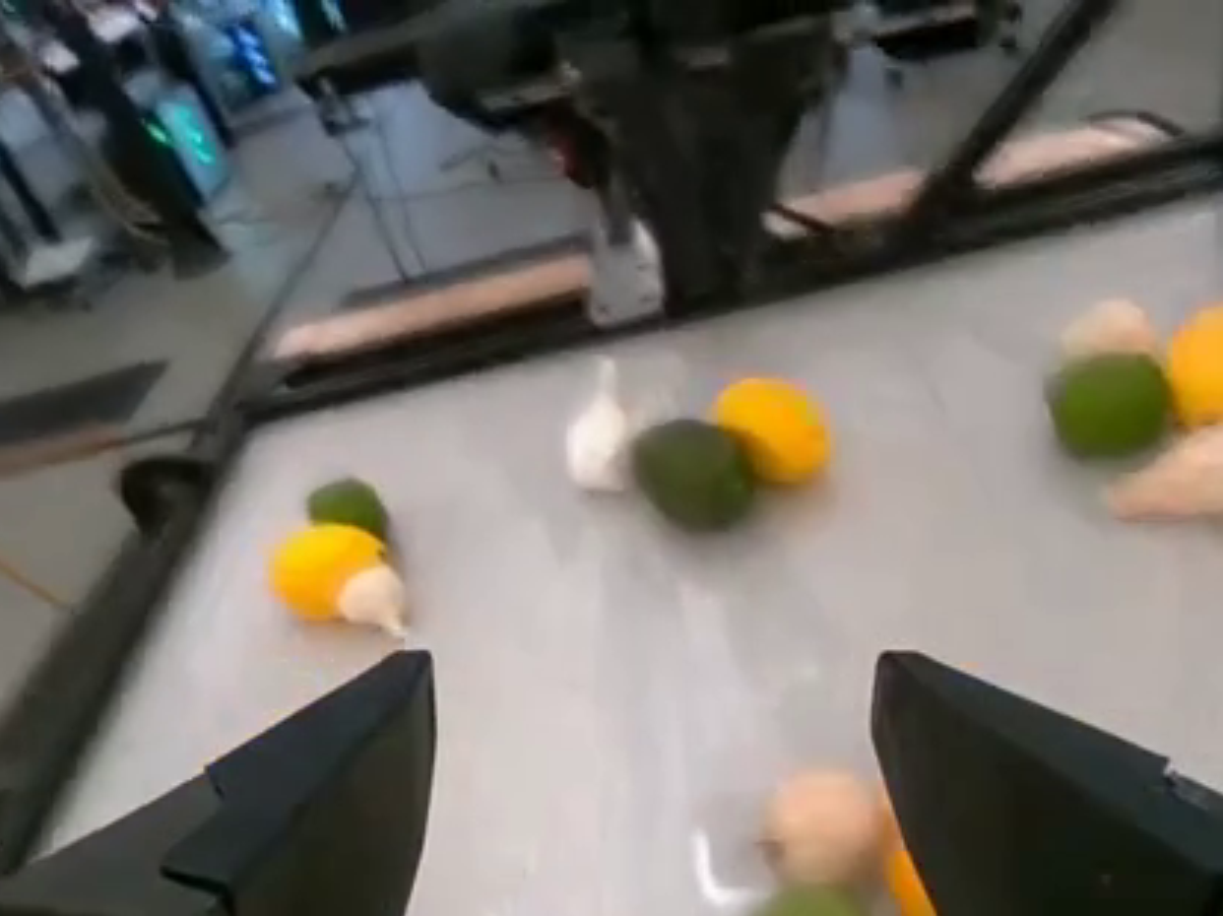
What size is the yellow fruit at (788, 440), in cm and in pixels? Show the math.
Physical size ≈ 6.2 cm
Endpoints: (743, 383), (814, 473)
Size in pixels = √((814 - 743)² + (473 - 383)²) = 115 px
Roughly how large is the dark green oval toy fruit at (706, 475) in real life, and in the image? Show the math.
Physical size ≈ 5.8 cm
Endpoints: (636, 475), (751, 475)
Size in pixels = 751 - 636 = 115 px
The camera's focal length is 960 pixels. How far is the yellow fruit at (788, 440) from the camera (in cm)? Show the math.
Distance = focal length × physical size / size in pixels = 960 × 6.2 / 115 = 51.8 cm
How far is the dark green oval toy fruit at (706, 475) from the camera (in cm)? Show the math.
Distance = focal length × physical size / size in pixels = 960 × 5.8 / 115 = 48.4 cm
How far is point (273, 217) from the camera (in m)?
4.036
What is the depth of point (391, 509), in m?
0.604
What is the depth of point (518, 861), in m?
0.383
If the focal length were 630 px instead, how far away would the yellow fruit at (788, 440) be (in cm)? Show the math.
Distance = focal length × physical size / size in pixels = 630 × 6.2 / 115 = 34.0 cm
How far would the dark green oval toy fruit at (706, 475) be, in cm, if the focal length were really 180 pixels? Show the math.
Distance = focal length × physical size / size in pixels = 180 × 5.8 / 115 = 9.1 cm
